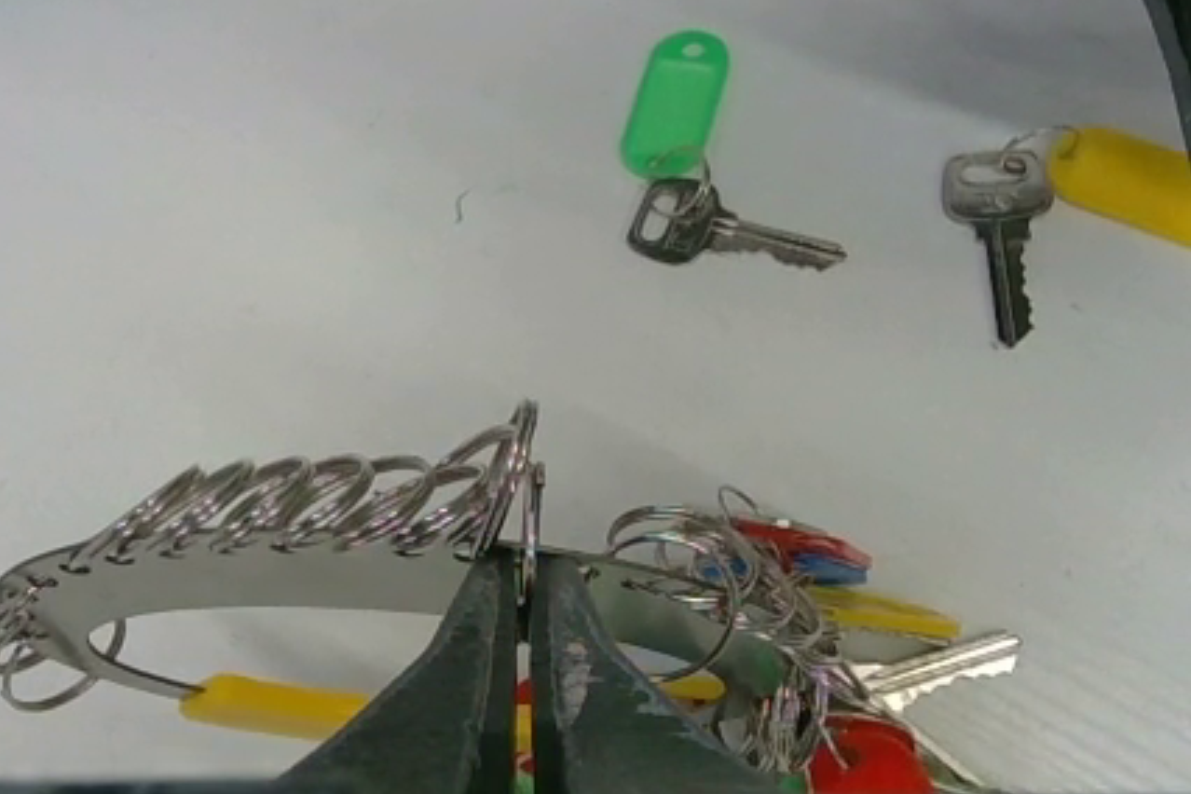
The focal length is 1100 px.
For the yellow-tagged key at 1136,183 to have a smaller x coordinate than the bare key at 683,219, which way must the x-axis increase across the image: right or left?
left
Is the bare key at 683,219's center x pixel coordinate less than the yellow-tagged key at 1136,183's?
yes
